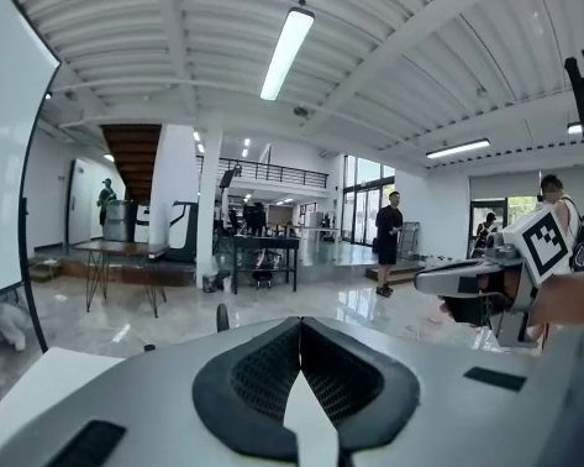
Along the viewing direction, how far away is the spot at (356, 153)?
366 cm.
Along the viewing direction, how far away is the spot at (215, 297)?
256 cm.
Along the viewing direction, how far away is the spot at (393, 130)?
286 cm.
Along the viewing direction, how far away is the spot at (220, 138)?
280 cm.
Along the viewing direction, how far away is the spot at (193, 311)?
205 cm.
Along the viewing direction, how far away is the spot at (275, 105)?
259 cm.
